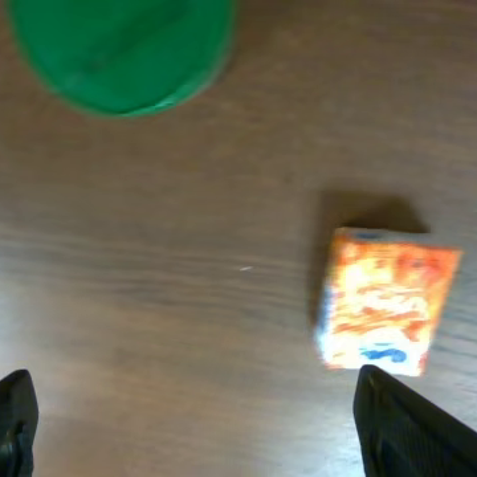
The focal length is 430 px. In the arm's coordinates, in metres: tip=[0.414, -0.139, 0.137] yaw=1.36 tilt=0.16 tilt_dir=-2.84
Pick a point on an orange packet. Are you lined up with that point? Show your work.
Orange packet: at (390, 273)
Going straight down, the gripper lands at: (218, 220)
Gap right in the image ≈ 0.083 m
Gap up in the image ≈ -0.016 m
Image right, in the arm's axes = (cos(yaw), sin(yaw)) = (cos(1.36), sin(1.36)) = (0.209, 0.978)
Image up, in the arm's axes = (-sin(yaw), cos(yaw)) = (-0.978, 0.209)
Move = gap right * image right + gap up * image up = 0.083 * (0.209, 0.978) + (-0.016) * (-0.978, 0.209) = (0.033, 0.078) m
New position = tip + move = (0.414, -0.139) + (0.033, 0.078) = (0.447, -0.061) m
Distance to move = sqrt(0.033^2 + 0.078^2) = 0.085 m
Lined up (within 0.02 m)? 0.085 >= 0.02, so no
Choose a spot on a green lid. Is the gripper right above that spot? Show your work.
Green lid: at (127, 53)
Going straight down, the gripper lands at: (218, 220)
Gap right in the image ≈ -0.025 m
Gap up in the image ≈ 0.074 m
Image right, in the arm's axes = (cos(yaw), sin(yaw)) = (cos(1.36), sin(1.36)) = (0.209, 0.978)
Image up, in the arm's axes = (-sin(yaw), cos(yaw)) = (-0.978, 0.209)
Move = gap right * image right + gap up * image up = -0.025 * (0.209, 0.978) + 0.074 * (-0.978, 0.209) = (-0.078, -0.009) m
New position = tip + move = (0.414, -0.139) + (-0.078, -0.009) = (0.336, -0.148) m
Distance to move = sqrt((-0.078)^2 + (-0.009)^2) = 0.079 m
Lined up (within 0.02 m)? 0.079 >= 0.02, so no
